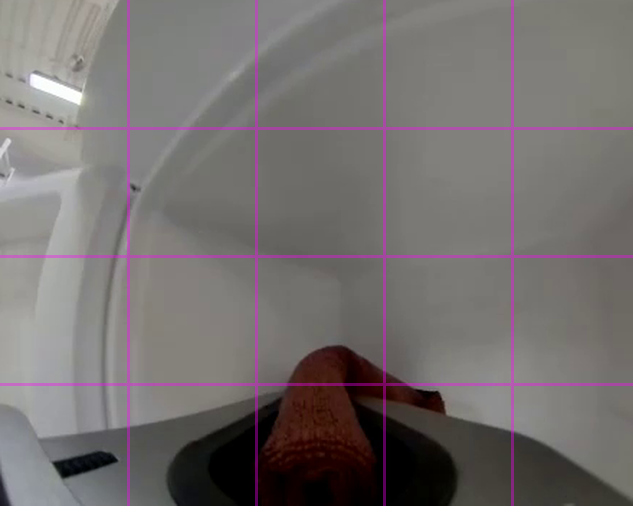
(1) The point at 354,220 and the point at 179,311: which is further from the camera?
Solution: point at 354,220
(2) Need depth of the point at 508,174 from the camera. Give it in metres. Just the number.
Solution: 0.076
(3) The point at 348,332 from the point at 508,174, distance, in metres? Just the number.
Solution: 0.152
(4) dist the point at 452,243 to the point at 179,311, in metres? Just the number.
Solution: 0.160
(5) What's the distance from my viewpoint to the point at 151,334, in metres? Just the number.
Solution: 0.075
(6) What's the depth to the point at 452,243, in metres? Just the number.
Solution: 0.128
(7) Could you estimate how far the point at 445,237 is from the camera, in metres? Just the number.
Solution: 0.122
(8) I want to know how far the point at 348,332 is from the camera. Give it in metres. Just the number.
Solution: 0.173
